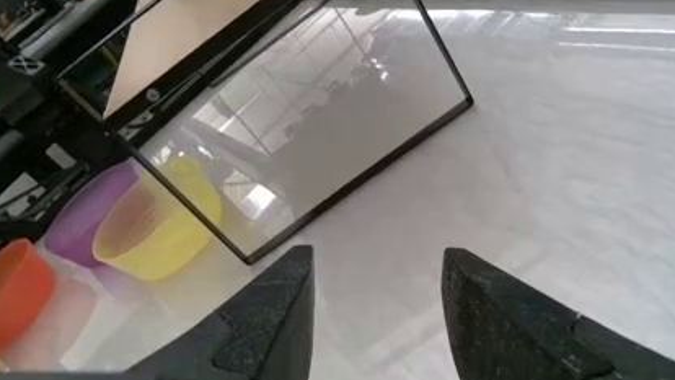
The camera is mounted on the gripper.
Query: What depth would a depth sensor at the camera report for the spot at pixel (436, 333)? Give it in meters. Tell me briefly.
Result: 0.297 metres from the camera.
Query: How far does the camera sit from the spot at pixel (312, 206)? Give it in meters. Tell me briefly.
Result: Close to 0.441 metres.
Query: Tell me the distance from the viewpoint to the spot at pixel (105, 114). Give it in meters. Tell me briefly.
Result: About 0.336 metres.
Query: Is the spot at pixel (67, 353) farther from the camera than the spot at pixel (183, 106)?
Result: No.
